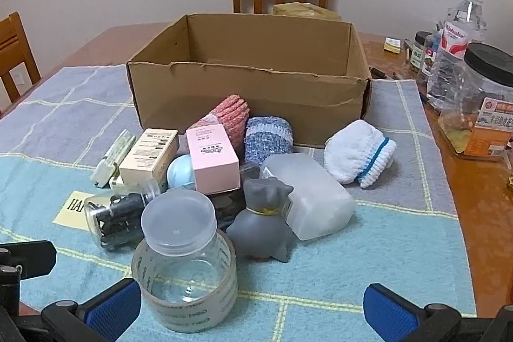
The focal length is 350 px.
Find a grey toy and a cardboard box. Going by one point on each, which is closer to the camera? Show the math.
Grey toy: pixel (258, 232), depth ≈ 29.2 cm
Cardboard box: pixel (317, 51), depth ≈ 53.2 cm
Comparison: 29.2 < 53.2
Closer: grey toy
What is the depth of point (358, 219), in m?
0.346
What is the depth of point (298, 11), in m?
0.607
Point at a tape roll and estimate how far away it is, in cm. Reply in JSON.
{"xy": [201, 314], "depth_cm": 24.3}
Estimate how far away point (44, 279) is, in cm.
29.2
